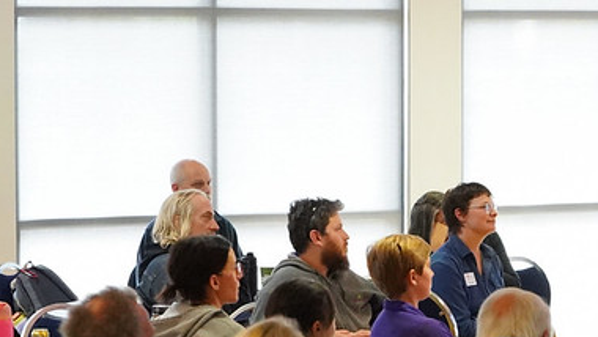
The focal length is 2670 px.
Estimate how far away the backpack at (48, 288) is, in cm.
1367.3
